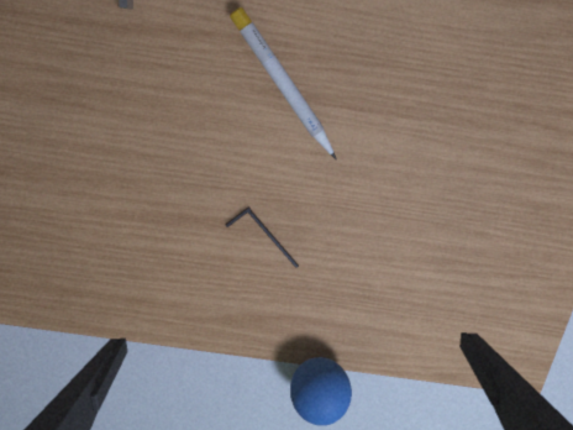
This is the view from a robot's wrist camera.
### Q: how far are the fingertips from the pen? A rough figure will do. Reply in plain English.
The separation between the fingertips and the pen measures 182 millimetres.

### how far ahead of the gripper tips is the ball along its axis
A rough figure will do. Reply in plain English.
The approach-axis offset between the TCP and the ball is 139 millimetres.

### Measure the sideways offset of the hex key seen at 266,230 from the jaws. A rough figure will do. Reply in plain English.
Seen from the wrist camera, the hex key seen at 266,230 is offset from the fingertips by 16 millimetres left.

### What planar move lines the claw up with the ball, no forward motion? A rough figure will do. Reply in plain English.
To point right at the ball, I need to shift 23 millimetres right and 145 millimetres down.

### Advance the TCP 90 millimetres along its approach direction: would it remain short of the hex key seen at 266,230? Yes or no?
yes

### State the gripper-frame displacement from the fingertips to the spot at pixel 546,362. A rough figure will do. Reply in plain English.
To touch the spot at pixel 546,362, the robot must shift its gripper 203 millimetres right, 154 millimetres down and 181 millimetres forward.

